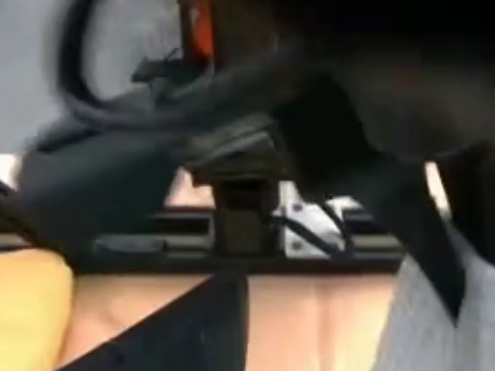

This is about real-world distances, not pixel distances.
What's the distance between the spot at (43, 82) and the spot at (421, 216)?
2.664m

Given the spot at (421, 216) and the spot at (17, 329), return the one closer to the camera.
the spot at (421, 216)

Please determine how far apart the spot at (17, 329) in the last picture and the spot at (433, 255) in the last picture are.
0.355m

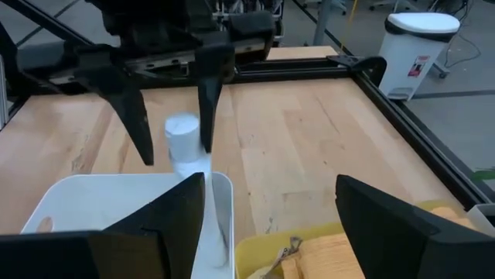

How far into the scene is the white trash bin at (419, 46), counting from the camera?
1.708m

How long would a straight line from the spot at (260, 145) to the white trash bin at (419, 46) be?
1.838m

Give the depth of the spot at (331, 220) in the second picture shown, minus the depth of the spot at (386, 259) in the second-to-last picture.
-0.152m

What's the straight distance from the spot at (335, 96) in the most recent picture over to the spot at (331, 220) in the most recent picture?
0.315m

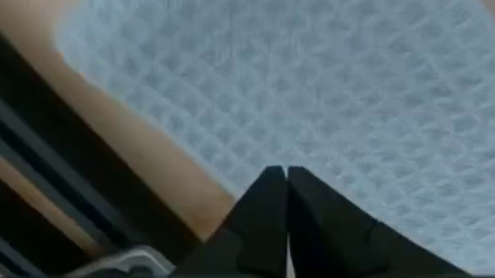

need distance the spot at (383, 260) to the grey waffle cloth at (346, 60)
0.085m

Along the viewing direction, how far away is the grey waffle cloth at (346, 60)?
0.136m

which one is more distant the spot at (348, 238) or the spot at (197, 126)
the spot at (197, 126)

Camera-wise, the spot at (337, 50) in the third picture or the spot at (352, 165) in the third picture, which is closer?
the spot at (337, 50) in the third picture

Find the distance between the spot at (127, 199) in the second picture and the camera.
0.311m

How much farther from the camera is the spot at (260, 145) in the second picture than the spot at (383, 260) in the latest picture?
0.372m

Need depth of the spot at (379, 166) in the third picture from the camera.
0.161m

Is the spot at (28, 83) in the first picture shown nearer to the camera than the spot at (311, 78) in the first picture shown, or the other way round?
the spot at (311, 78) in the first picture shown

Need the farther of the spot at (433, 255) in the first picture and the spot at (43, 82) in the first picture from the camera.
the spot at (43, 82) in the first picture

